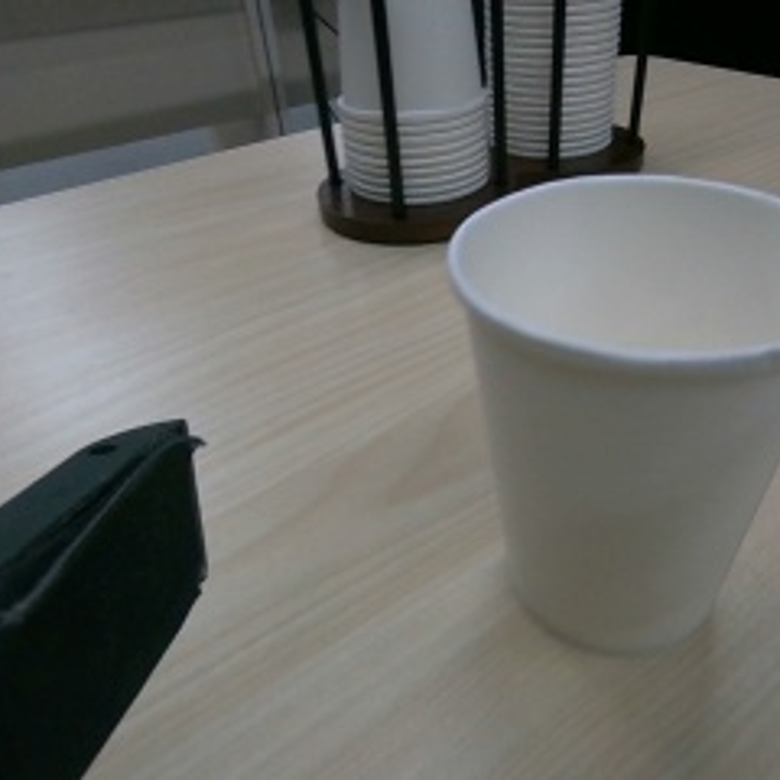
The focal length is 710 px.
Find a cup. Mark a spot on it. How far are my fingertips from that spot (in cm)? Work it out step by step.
Where the fingertips would meet: pixel (547, 437), depth ≈ 11.4 cm
Cup: pixel (661, 391), depth ≈ 11.3 cm
Forward = object depth - fingertip depth = 11.3 - 11.4 = -0.1 cm
Right of the fingertips ≈ 1.8 cm
Down from the fingertips ≈ -0.7 cm
Straight-line distance = √(forward² + right² + down²) = √((-0.1)² + 1.8² + (-0.7)²) = 1.9 cm
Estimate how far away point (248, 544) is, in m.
0.20
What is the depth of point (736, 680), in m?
0.16
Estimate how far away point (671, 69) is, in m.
0.64
